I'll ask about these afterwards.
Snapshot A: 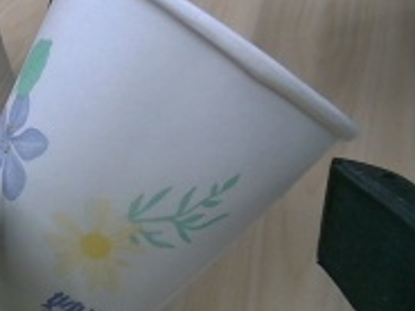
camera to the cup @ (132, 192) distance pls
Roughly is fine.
77 mm
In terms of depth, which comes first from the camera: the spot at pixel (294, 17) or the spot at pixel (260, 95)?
the spot at pixel (260, 95)
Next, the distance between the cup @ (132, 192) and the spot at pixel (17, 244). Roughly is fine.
26 mm
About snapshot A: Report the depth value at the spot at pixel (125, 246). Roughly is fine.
81 mm
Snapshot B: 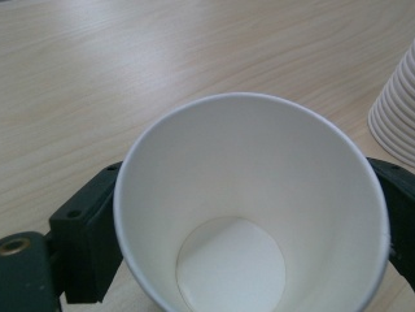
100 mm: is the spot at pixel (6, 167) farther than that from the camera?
yes
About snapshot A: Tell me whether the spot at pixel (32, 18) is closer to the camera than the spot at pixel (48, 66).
no
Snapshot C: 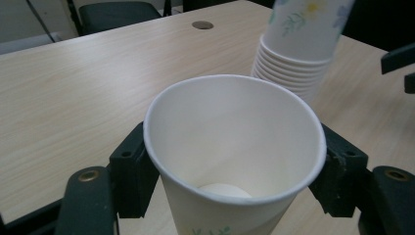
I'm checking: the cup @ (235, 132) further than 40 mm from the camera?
yes
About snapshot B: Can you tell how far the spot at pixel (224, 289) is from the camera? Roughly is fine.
118 mm
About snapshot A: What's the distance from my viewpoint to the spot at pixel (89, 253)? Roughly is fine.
81 mm
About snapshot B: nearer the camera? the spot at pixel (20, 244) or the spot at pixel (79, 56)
the spot at pixel (20, 244)
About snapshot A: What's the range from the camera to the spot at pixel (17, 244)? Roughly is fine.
84 mm
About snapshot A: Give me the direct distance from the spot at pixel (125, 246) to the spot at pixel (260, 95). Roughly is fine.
32 mm
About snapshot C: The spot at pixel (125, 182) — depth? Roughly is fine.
69 mm
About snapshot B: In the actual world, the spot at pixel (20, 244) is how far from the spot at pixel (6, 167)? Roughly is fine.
138 mm
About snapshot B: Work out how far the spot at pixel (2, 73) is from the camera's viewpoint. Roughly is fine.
230 mm
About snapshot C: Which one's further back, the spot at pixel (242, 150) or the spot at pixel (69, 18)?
the spot at pixel (69, 18)
